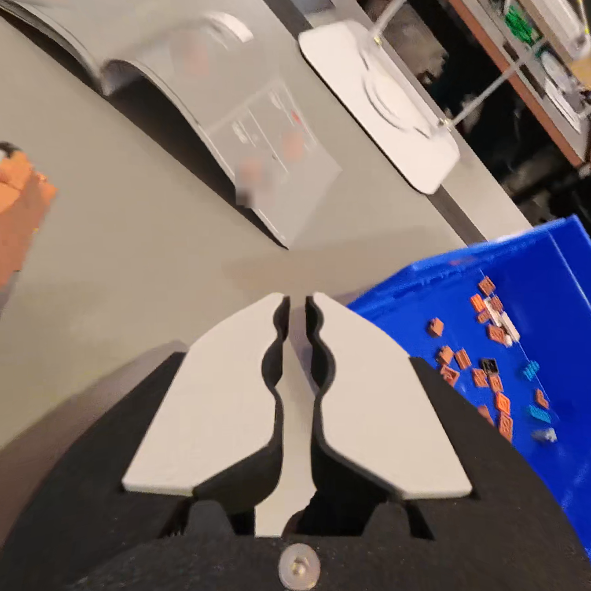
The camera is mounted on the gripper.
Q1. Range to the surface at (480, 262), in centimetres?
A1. Approximately 30.2 centimetres.

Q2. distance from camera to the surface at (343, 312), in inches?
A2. Approximately 4.5 inches.

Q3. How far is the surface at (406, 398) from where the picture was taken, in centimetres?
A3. Approximately 8.1 centimetres.

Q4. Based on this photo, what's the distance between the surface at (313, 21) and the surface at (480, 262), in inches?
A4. Approximately 13.7 inches.

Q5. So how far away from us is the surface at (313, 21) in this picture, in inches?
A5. Approximately 17.2 inches.

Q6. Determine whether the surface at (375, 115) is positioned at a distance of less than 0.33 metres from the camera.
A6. No.

